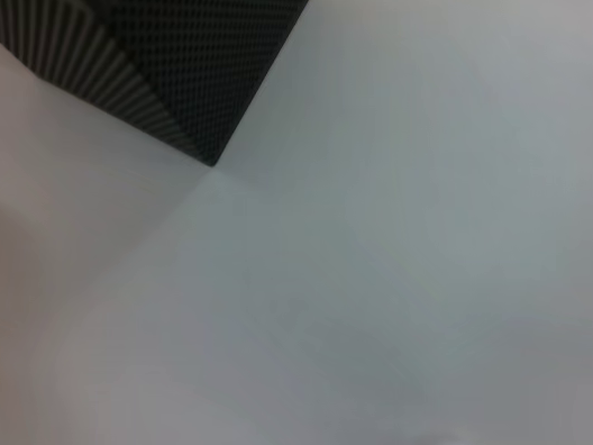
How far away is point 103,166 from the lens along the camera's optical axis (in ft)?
0.739

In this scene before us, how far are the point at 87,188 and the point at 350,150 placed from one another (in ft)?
0.285

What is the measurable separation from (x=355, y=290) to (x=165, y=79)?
90 millimetres

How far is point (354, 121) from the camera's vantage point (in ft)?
0.728

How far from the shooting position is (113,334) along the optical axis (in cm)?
21.5

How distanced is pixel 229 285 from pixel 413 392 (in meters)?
0.065

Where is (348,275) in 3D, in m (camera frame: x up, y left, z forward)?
(-0.017, -0.016, 0.213)

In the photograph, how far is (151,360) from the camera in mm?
212

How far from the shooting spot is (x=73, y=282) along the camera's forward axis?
21.9 cm

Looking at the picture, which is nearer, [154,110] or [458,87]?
[154,110]

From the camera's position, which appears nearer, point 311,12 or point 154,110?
point 154,110

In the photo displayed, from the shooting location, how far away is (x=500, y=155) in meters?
0.216

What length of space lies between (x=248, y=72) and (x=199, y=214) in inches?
1.87

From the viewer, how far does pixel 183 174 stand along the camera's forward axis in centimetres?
22.3

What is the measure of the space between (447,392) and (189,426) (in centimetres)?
7.8

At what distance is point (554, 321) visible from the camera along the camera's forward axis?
20.6cm

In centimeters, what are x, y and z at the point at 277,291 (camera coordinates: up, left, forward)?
(-2.2, 0.6, 21.3)

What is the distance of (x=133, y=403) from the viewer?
21.0 cm

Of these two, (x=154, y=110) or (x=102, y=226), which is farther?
(x=102, y=226)

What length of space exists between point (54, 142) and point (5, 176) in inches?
0.77

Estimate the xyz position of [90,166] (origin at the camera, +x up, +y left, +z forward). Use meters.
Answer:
(0.018, 0.068, 0.226)
